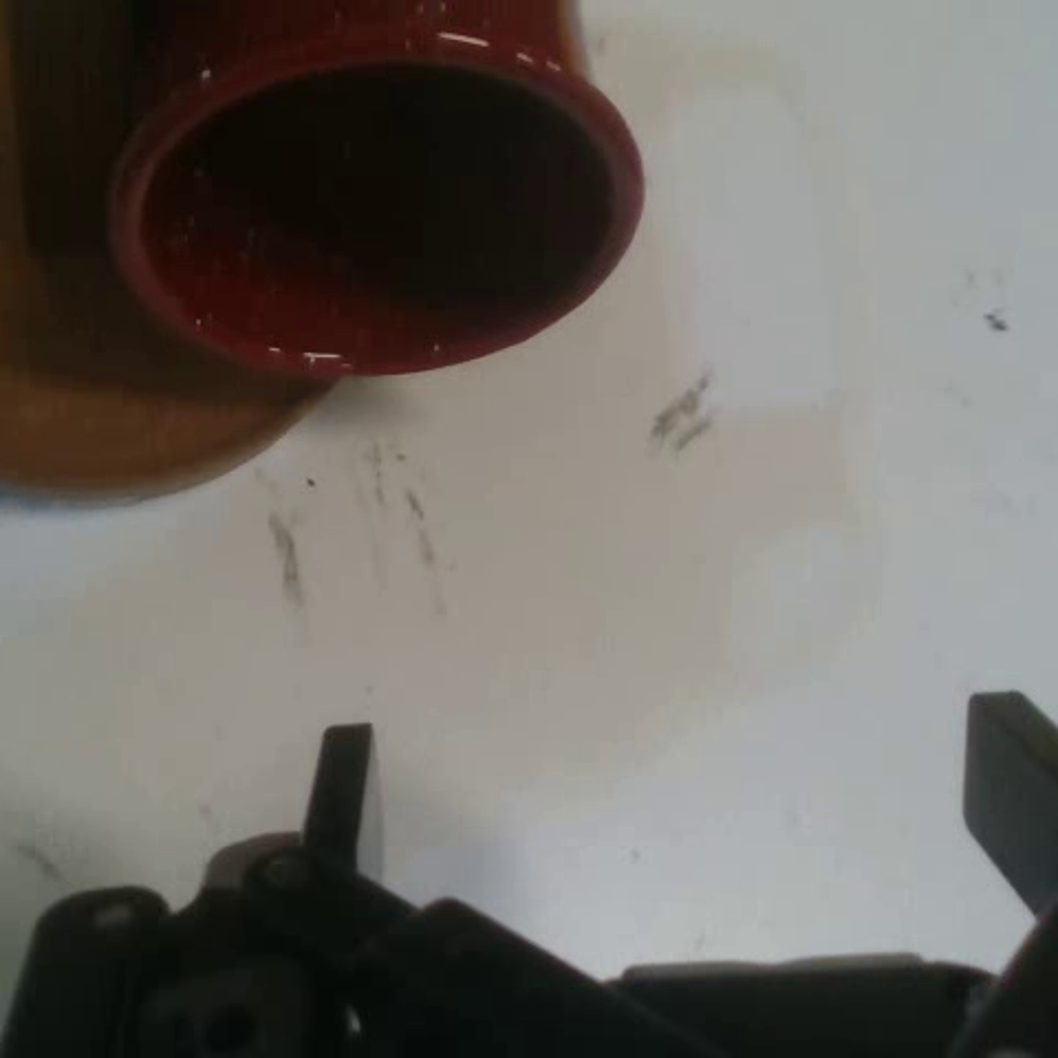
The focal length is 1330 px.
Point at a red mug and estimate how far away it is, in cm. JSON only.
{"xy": [366, 186], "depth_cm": 30.4}
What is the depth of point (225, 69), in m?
0.207
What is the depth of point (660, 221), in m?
0.356
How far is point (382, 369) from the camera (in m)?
0.283
